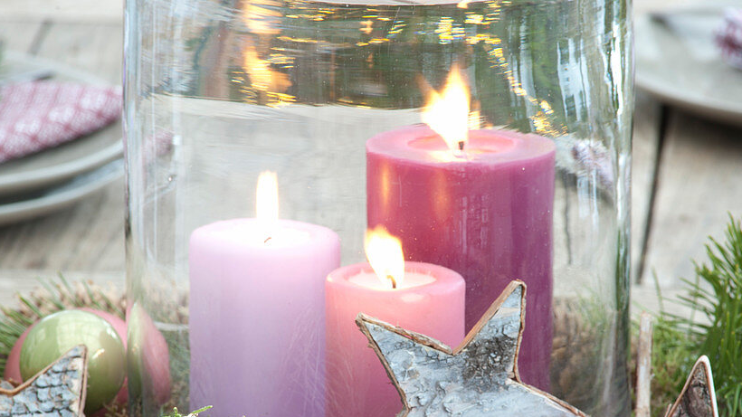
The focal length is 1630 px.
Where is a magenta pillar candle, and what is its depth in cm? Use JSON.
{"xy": [473, 218], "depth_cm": 62.5}
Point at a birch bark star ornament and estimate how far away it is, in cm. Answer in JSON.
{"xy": [463, 394], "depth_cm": 60.8}
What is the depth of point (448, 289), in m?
0.61
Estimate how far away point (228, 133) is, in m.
0.64
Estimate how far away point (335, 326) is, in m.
0.62
